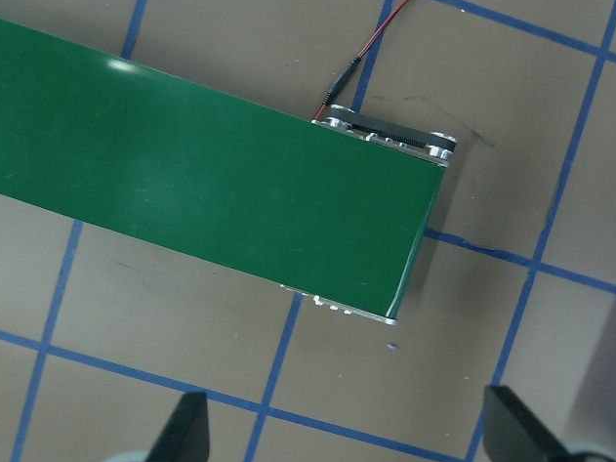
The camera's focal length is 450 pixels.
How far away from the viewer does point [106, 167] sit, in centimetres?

40.3 cm

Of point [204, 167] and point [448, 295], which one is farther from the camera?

Point [448, 295]

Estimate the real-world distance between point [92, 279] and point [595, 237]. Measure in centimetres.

54.6 cm

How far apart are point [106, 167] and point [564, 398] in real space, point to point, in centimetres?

53.8 cm

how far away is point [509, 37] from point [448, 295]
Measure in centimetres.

28.0 cm

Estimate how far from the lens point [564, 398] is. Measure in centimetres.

50.5 cm

